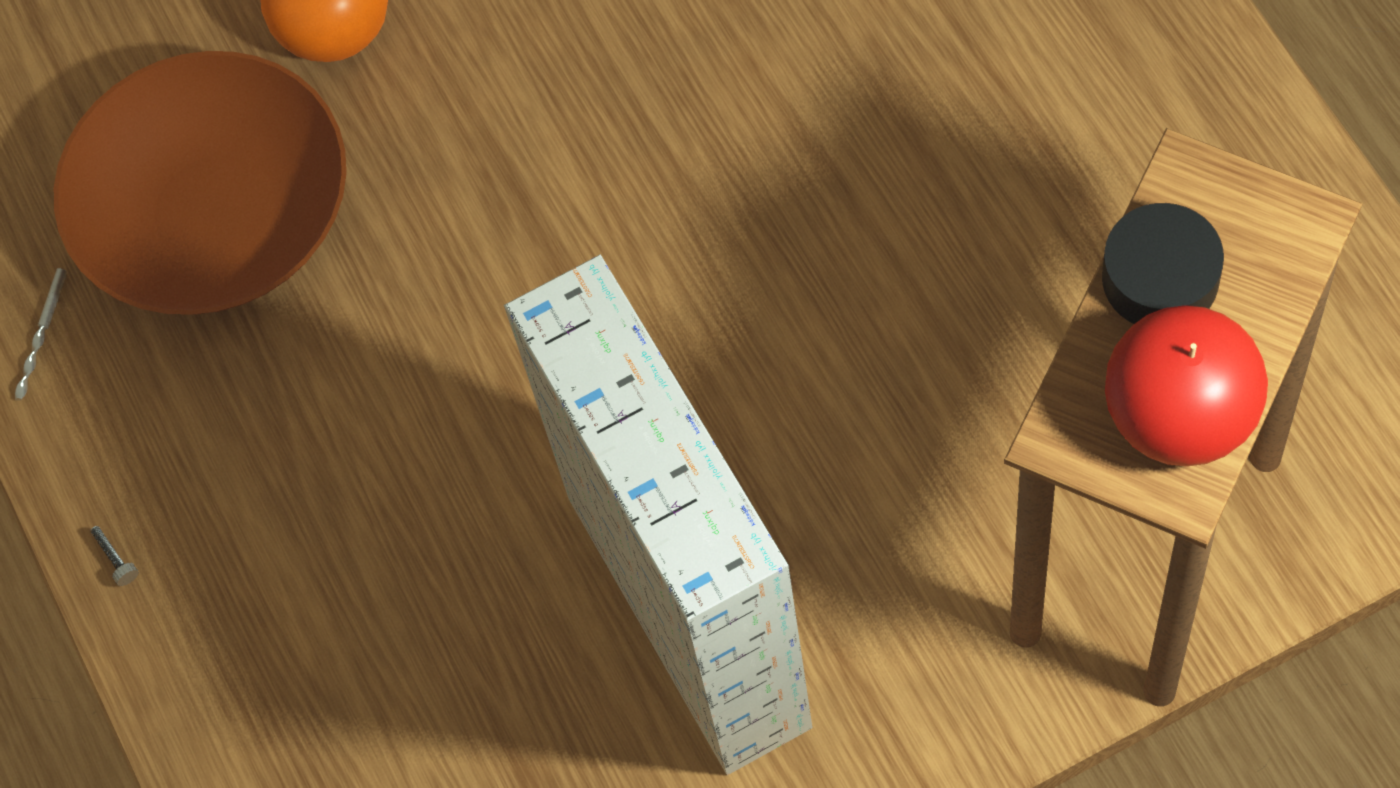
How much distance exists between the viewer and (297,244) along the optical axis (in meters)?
1.724

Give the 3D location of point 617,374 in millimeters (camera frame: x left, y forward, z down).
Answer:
(40, 1394, -10)

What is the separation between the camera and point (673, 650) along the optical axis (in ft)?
4.922

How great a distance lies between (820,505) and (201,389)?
38.0cm

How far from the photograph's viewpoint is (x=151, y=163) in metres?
1.763

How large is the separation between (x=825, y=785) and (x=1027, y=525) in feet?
0.768

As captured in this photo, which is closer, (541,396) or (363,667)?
(541,396)

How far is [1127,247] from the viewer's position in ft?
4.407

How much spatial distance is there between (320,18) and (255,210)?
12.4 cm

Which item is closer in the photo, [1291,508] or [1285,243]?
[1285,243]

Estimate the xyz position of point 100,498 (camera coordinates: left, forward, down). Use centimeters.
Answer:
(35.5, 168.3, 6.2)

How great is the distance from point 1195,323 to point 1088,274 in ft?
1.346

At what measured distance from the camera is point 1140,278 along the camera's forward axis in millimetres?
1336

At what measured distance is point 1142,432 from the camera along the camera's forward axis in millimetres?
1284

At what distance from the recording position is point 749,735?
1543 millimetres

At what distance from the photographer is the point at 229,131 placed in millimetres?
1767

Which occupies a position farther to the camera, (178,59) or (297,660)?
(178,59)
